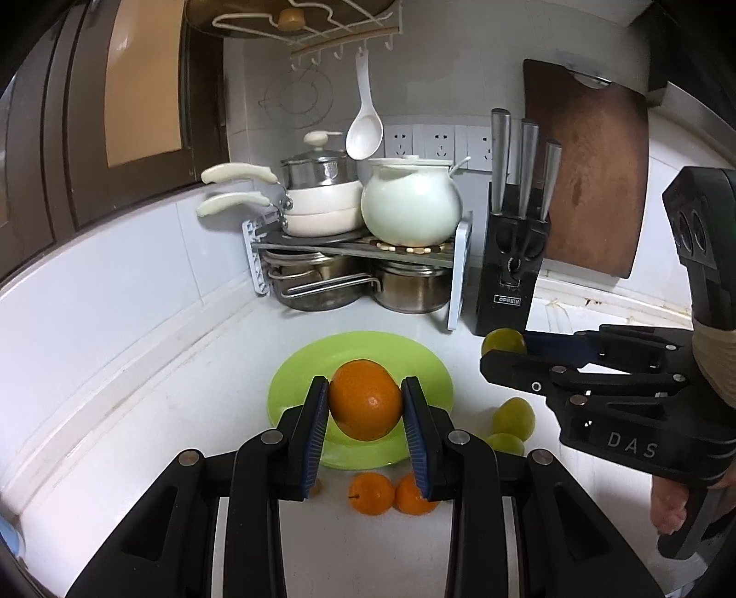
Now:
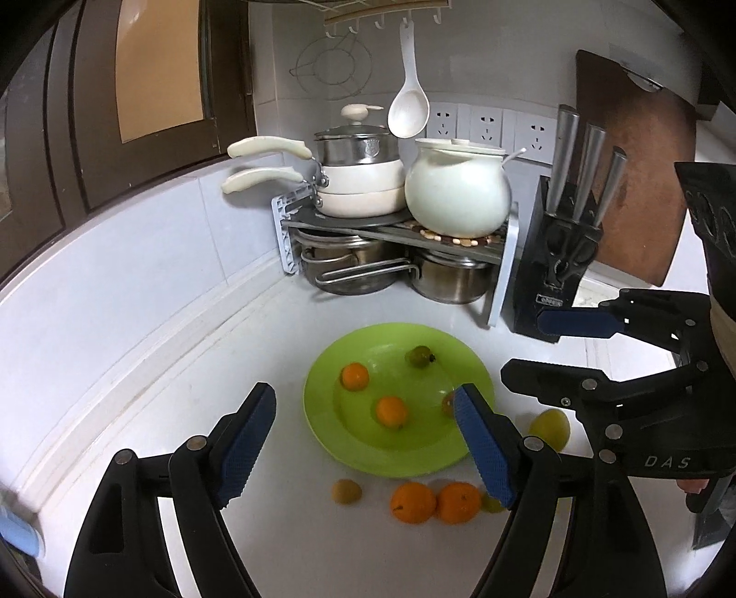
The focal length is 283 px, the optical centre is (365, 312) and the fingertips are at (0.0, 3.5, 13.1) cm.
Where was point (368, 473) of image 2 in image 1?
[329, 465]
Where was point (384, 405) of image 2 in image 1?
[344, 401]
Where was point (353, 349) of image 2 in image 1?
[318, 354]
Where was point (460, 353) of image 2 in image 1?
[422, 357]
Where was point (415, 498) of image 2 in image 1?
[371, 487]
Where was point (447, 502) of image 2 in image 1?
[406, 492]
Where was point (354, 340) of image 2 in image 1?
[320, 347]
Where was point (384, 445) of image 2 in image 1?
[347, 440]
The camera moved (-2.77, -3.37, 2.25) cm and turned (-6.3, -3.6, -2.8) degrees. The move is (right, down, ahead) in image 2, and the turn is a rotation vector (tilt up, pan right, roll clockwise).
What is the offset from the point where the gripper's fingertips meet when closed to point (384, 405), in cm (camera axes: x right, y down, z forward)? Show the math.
Same point in image 1: (344, 401)
Lens distortion: small
Corrected for the turn = (344, 401) rotated by (6.3, 3.6, 2.8) degrees = (359, 367)
Shift in y = 367 − 405 = -38 px
Pixels from centre = 367 − 312 = 55 px
Depth = (focal length × move down − pixels from centre × move ahead) ÷ shift = (283 × (-3.37) − 55 × 2.25) ÷ (-38) = (-953.71 − 123.75) ÷ (-38) = -1077.46 ÷ (-38) = 28.4 cm
Right of the camera ≈ 2.1 cm
Down from the camera ≈ 9.7 cm
From the fingertips = (right, down, depth) − fingertips = (2.1, 9.7, 28.4) − (0.0, 3.5, 13.1) = (2.1, 6.2, 15.3) cm
Between the fingers? no
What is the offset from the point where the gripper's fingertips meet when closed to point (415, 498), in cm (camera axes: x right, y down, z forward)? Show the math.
Same point in image 1: (371, 487)
Lens distortion: too large to triangulate
Estimated depth ≈ 19.7 cm
Right of the camera ≈ 4.2 cm
Down from the camera ≈ 15.6 cm
From the fingertips = (right, down, depth) − fingertips = (4.2, 15.6, 19.7) − (0.0, 3.5, 13.1) = (4.2, 12.1, 6.6) cm
Between the fingers? no
